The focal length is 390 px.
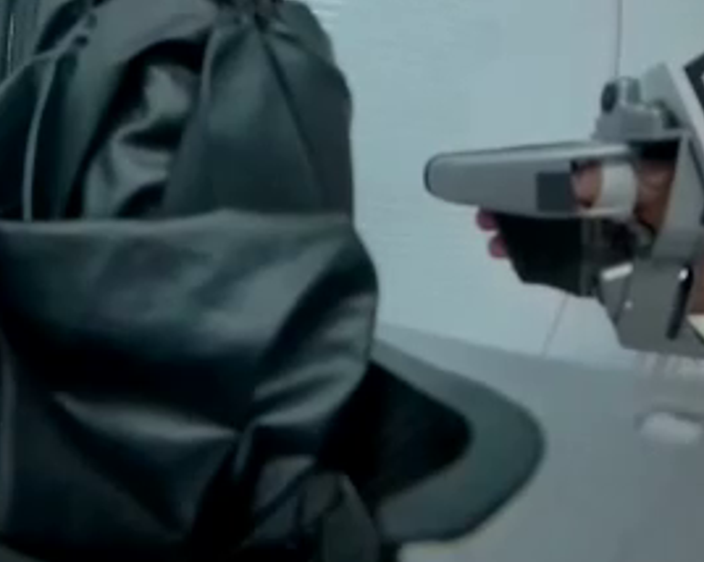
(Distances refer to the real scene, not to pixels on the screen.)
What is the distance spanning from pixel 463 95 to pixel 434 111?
0.260 feet

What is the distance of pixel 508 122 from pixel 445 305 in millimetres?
418

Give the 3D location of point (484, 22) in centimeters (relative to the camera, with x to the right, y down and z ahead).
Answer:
(31.9, -50.0, 75.7)

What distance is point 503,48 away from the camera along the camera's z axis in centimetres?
80.3

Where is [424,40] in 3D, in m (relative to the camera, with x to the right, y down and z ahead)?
(0.170, -0.439, 0.709)

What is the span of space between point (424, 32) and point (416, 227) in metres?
0.382

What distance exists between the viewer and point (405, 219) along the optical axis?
2.734ft

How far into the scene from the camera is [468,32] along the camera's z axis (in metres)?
0.748

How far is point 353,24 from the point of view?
0.635 m

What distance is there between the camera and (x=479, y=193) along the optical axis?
0.242m

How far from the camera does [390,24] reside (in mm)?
665

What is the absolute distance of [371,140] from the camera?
0.735m

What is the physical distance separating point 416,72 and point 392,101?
7.7 cm

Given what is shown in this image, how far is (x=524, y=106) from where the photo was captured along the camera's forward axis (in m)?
0.886
